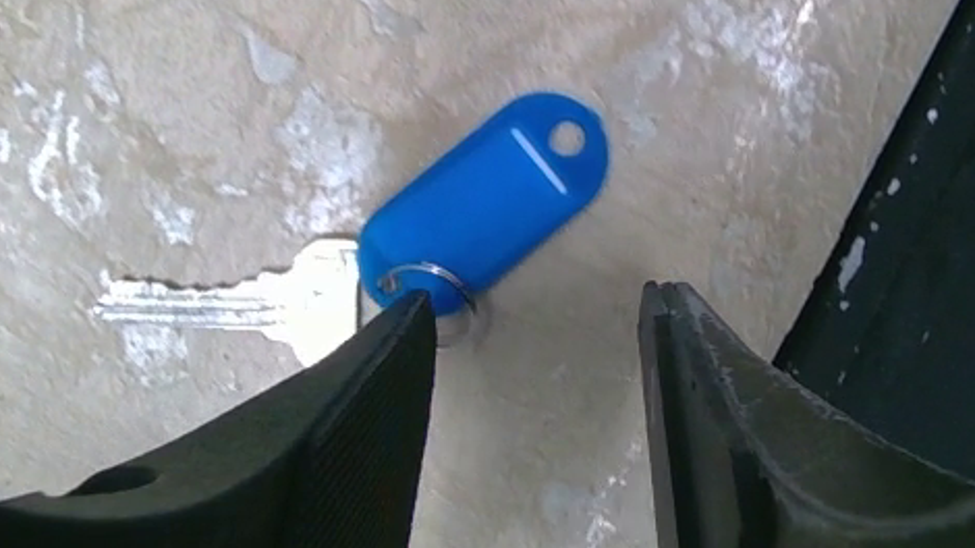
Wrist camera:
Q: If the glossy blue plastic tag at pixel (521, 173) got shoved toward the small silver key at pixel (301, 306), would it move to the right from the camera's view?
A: No.
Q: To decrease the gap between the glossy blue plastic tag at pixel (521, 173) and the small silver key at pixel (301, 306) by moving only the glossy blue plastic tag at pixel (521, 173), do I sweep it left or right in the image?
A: Left.
